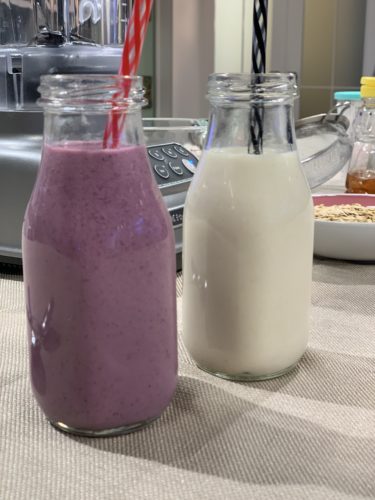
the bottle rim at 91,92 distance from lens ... 39.5 cm
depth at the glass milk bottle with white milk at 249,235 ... 45.0 cm
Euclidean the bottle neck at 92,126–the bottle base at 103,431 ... 12.4 cm
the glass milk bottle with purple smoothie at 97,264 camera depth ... 39.4 cm
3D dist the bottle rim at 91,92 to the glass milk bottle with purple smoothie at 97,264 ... 6.7 cm
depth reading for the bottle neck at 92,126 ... 40.4 cm
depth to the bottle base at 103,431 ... 41.5 cm
